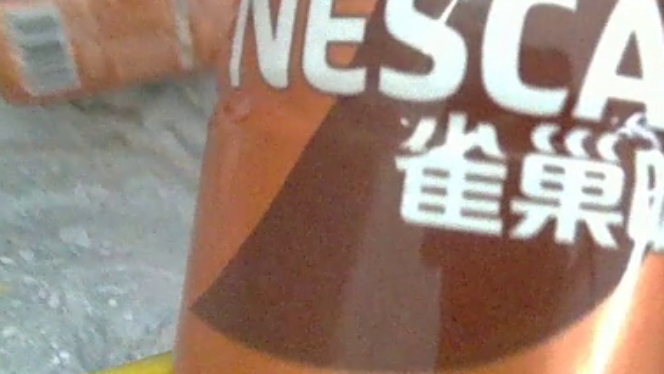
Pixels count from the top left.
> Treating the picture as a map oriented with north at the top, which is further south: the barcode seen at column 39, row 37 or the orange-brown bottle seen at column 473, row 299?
the orange-brown bottle
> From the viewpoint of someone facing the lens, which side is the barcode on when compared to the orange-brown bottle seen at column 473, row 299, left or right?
right
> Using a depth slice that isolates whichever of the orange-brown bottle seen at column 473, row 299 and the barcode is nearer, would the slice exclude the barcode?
yes
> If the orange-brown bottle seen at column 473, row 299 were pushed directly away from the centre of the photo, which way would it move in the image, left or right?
right
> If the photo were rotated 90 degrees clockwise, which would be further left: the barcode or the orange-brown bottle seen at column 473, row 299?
the orange-brown bottle
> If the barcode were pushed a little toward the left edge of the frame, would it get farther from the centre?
yes
